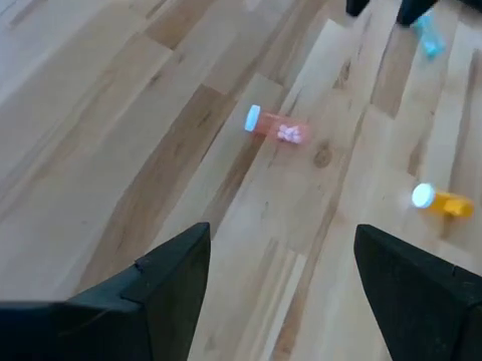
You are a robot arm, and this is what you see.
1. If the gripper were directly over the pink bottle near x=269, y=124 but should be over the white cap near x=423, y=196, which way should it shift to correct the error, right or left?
right
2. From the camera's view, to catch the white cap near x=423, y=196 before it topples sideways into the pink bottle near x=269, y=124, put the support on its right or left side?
left
